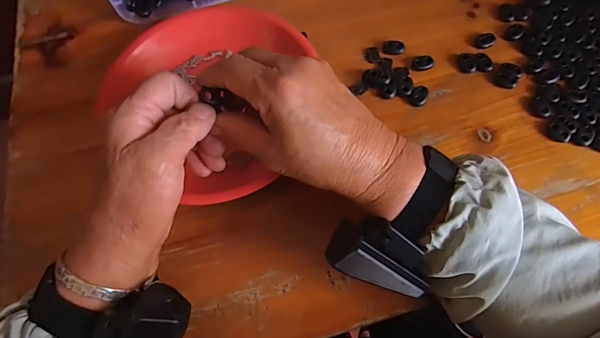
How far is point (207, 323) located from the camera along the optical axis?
309 millimetres

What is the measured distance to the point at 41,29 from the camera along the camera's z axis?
434 millimetres

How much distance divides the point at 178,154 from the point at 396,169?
134 millimetres

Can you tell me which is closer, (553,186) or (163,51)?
(553,186)

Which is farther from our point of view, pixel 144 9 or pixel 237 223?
pixel 144 9

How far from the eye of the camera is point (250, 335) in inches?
12.03

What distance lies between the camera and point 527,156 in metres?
0.32

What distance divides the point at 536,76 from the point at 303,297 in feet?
0.97

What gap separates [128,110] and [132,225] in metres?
0.07

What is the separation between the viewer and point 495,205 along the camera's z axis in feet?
0.75

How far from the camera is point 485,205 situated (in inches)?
9.07

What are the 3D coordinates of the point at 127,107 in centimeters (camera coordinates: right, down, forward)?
(-10.2, -3.7, 24.3)

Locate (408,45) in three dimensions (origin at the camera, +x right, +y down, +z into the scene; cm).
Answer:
(11.2, -12.7, 37.7)

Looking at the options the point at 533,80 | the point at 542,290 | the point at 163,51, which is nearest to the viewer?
the point at 542,290

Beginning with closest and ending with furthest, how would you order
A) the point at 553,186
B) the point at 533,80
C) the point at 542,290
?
1. the point at 542,290
2. the point at 553,186
3. the point at 533,80

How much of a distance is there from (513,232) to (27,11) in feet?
1.69

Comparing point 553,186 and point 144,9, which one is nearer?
point 553,186

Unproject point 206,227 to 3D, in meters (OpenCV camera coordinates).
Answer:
(-0.075, 0.048, 0.331)

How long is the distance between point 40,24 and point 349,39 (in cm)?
32.9

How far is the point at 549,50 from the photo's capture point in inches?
13.69

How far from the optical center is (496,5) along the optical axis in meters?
0.38

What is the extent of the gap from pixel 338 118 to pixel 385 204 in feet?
0.20

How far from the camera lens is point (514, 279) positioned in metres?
0.23
